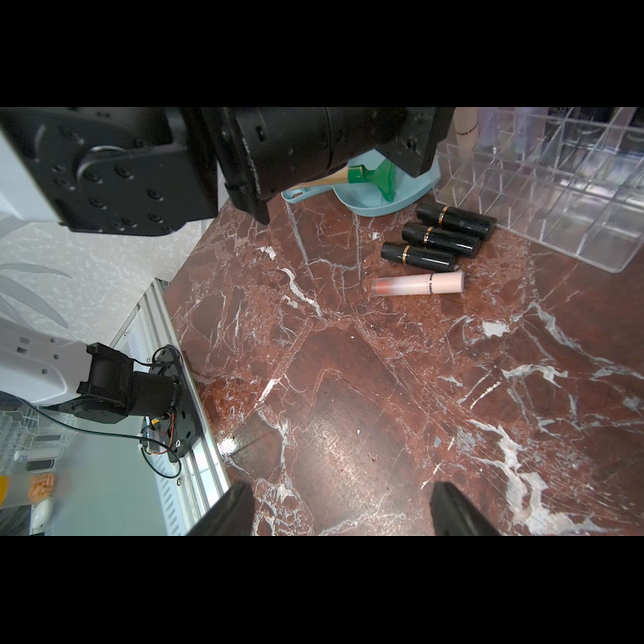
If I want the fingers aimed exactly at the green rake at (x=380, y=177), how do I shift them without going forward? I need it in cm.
right 4.7cm and up 11.3cm
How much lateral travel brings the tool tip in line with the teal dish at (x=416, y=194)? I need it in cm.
right 8.4cm
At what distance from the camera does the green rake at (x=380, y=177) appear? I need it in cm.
33.0cm
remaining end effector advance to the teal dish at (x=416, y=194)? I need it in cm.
27.8cm
